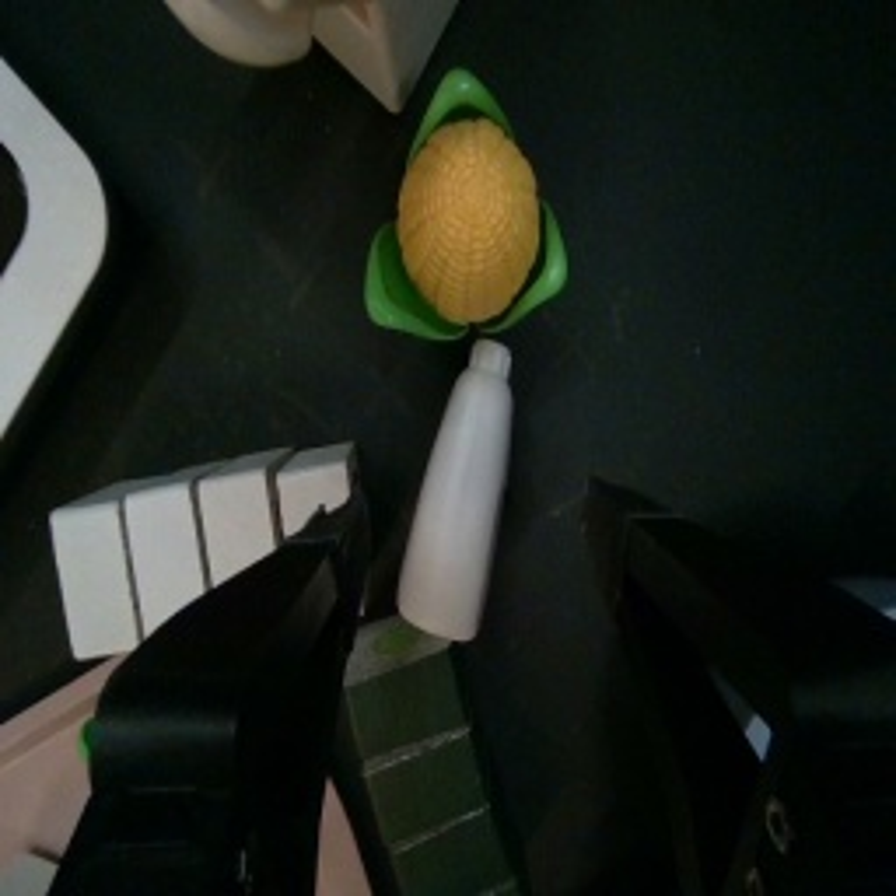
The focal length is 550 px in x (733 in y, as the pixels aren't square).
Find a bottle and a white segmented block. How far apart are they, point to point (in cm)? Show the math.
Bottle: pixel (446, 568), depth ≈ 16.6 cm
White segmented block: pixel (239, 523), depth ≈ 17.7 cm
Offset across the image ≈ 6.8 cm
Depth offset = 17.7 - 16.6 = 1.1 cm
Total distance = √(offset across the image² + depth offset²) = √(6.8² + 1.1²) = 6.9 cm
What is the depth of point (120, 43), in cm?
20.3
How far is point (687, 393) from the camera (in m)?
0.215
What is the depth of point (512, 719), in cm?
22.4
